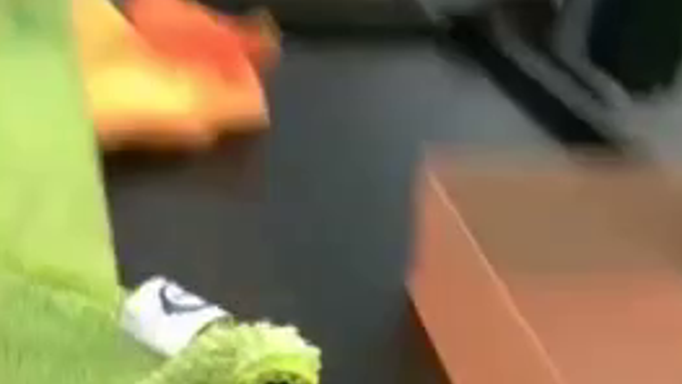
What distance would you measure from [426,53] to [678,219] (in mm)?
299

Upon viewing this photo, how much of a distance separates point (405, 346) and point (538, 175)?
0.101 meters

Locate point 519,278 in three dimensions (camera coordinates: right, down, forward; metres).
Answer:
(0.089, 0.045, 0.440)

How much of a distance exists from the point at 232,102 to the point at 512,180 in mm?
192

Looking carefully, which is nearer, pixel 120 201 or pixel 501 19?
pixel 120 201

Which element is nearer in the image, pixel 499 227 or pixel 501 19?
pixel 499 227

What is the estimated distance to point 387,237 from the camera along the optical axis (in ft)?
1.503

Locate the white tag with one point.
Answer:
(164,315)

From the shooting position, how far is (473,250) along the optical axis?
1.119 ft

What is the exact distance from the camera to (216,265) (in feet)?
1.331

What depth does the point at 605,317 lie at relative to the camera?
43.1cm

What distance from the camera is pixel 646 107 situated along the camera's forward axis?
9.816 ft

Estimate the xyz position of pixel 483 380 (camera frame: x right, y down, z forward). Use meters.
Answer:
(0.054, 0.073, 0.331)

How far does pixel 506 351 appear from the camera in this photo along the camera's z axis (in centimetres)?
31.3

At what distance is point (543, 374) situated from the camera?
286 millimetres

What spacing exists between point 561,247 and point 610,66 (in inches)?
107.65

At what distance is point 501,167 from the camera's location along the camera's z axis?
402 mm
